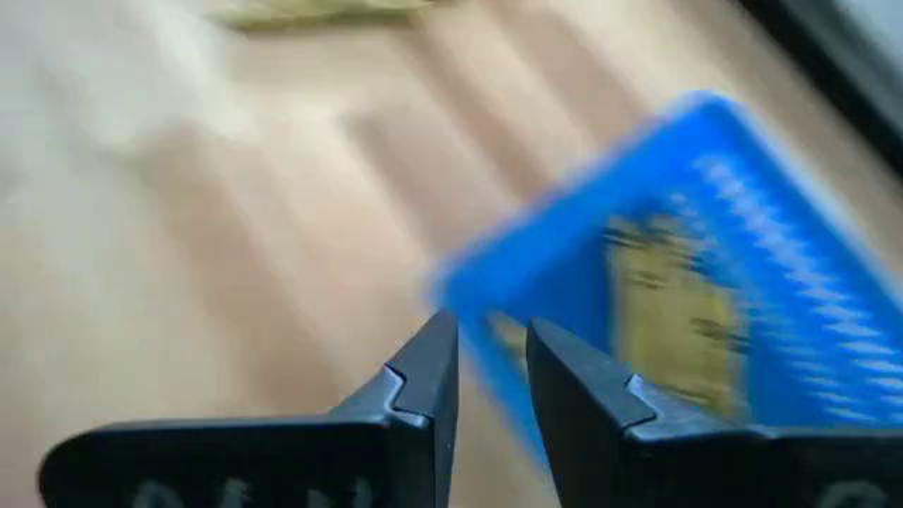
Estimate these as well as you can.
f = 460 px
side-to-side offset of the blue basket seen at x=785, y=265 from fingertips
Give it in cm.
right by 11.0
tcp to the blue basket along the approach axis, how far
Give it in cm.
6.2
